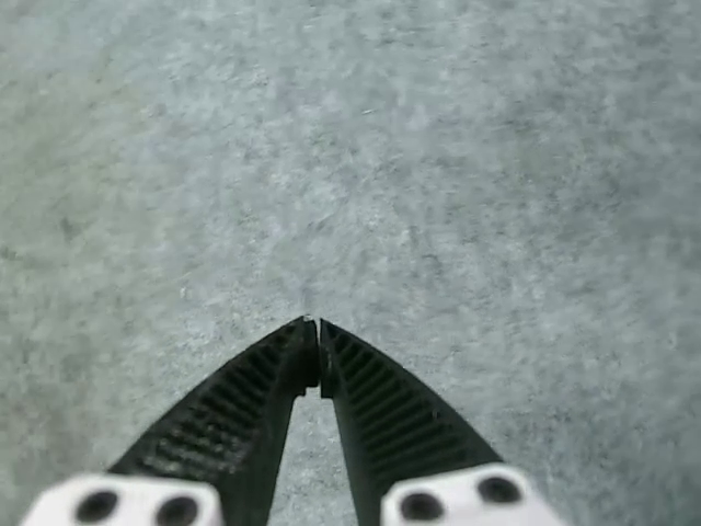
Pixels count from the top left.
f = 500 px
Estimate depth: the surface at x=83, y=252. Use centimetres. From the lens, the surface at x=83, y=252 is about 25.3 centimetres away.
Checking: how far is the surface at x=519, y=64 from my camera right now in centimetres? The depth of the surface at x=519, y=64 is 21.0 centimetres.
Tell me the distance between the camera and the surface at x=151, y=201. Use centimetres. The surface at x=151, y=201 lies at roughly 24.4 centimetres from the camera.
What is the Euclidean distance between the surface at x=83, y=252 and the surface at x=519, y=64 in centimetres? Going straight from the surface at x=83, y=252 to the surface at x=519, y=64 covers 22.4 centimetres.
How far does the camera sit from the surface at x=329, y=198 in centimetres? The distance from the camera to the surface at x=329, y=198 is 22.8 centimetres.
How much distance separates the camera from the surface at x=161, y=328 in centimetres? The surface at x=161, y=328 lies at roughly 24.8 centimetres from the camera.
Where along the depth axis is the surface at x=389, y=296, counting from the camera in centimetres? The range from the camera to the surface at x=389, y=296 is 22.6 centimetres.
How far back from the lens is the surface at x=424, y=251 in centimetres? The surface at x=424, y=251 sits 22.2 centimetres from the camera.
